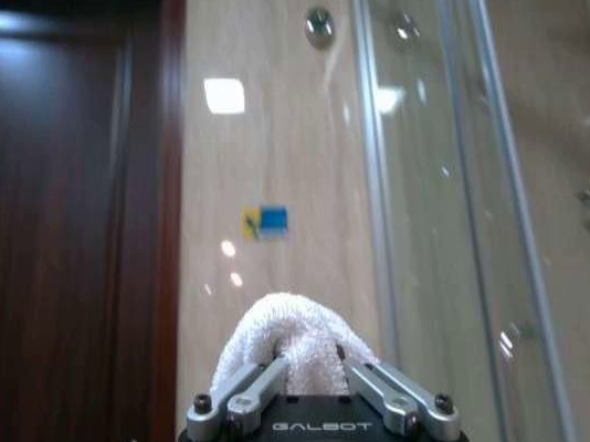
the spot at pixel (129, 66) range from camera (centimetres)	111.5
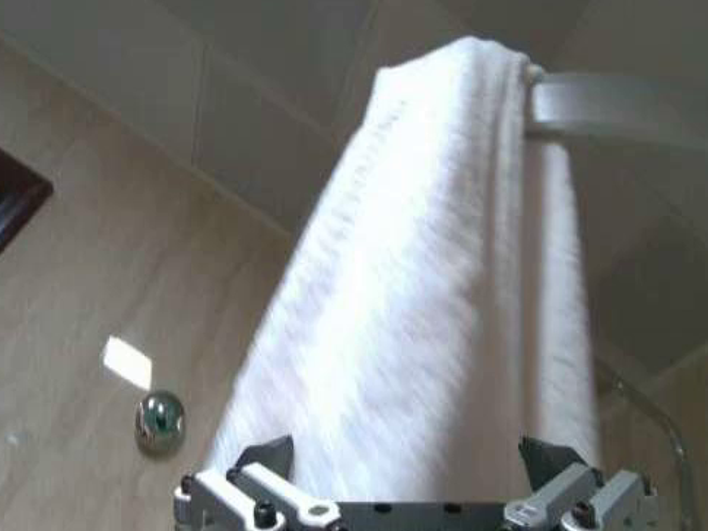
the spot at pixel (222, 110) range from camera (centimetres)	119.8
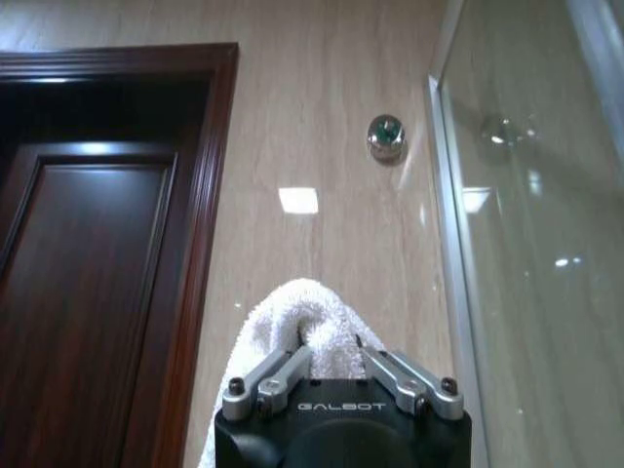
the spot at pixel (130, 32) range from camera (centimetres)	96.3
